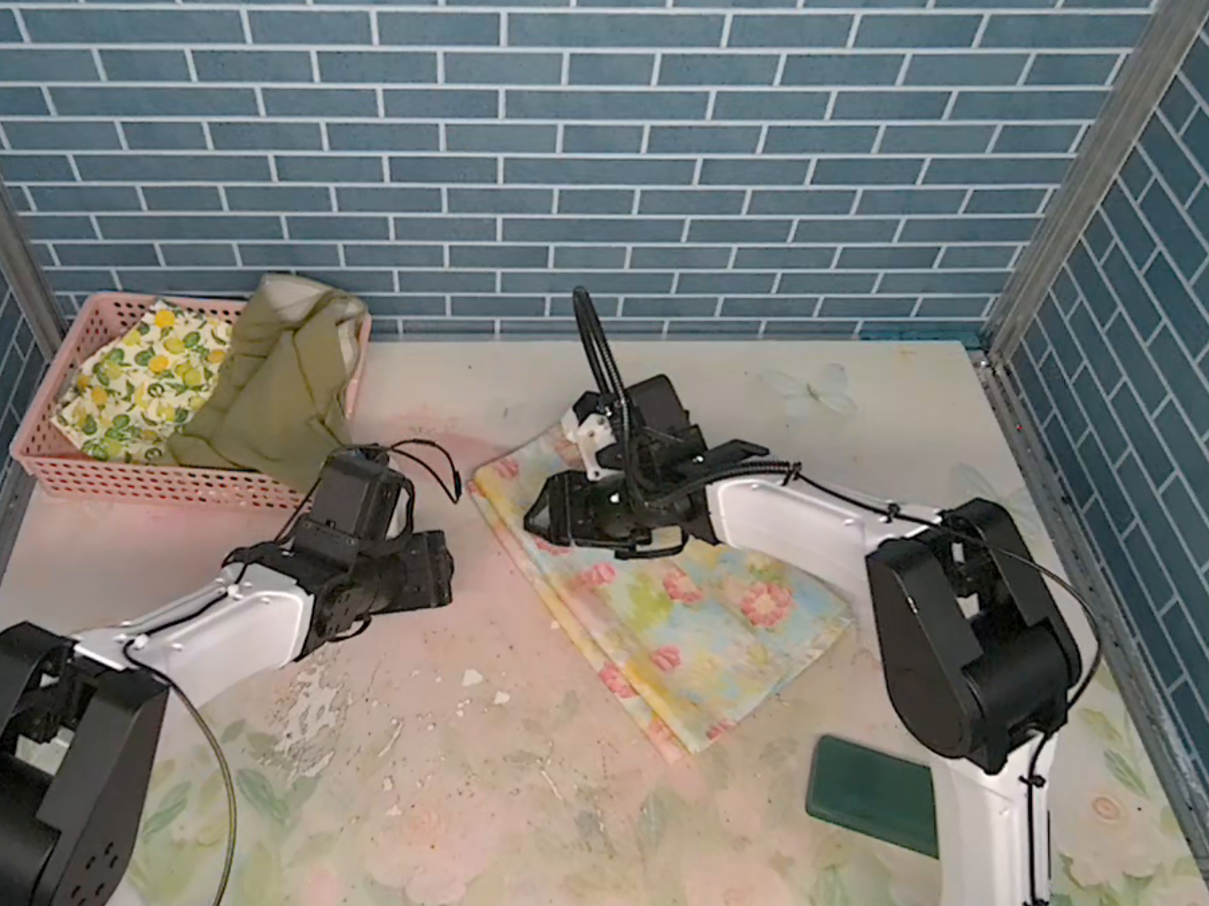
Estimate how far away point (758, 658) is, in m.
0.956
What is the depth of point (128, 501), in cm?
106.8
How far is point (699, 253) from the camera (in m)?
1.175
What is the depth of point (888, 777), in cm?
87.6
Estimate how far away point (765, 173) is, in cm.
109.5
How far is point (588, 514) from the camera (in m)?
0.908
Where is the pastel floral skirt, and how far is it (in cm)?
(701, 634), 96.6 cm
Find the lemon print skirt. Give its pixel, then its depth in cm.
(117, 384), 114.3 cm
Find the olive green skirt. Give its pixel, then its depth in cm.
(281, 399), 107.5 cm
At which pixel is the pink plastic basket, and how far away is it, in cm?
(204, 399), 114.9 cm
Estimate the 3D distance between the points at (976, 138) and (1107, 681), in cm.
57.1
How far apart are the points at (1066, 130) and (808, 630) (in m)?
0.612
